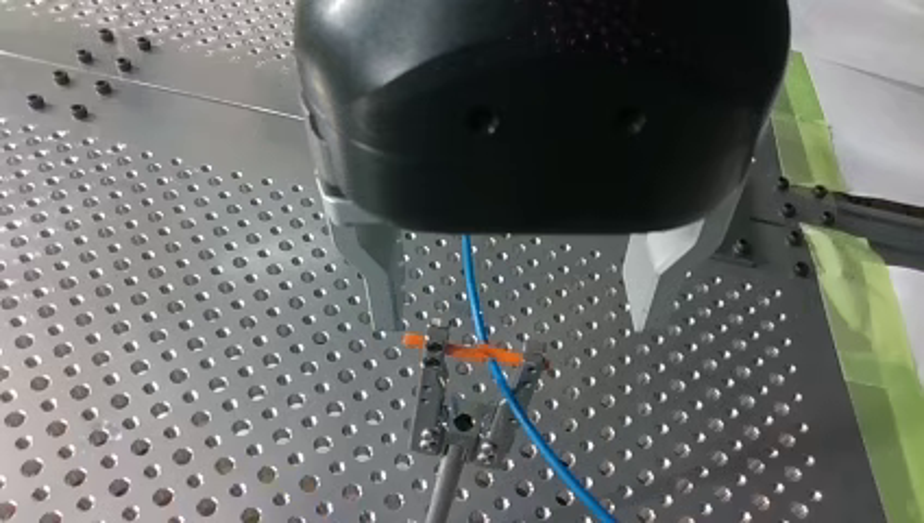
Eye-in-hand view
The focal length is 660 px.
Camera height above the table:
0.305 meters
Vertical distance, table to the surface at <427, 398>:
0.135 meters
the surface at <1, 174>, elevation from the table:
0.000 meters
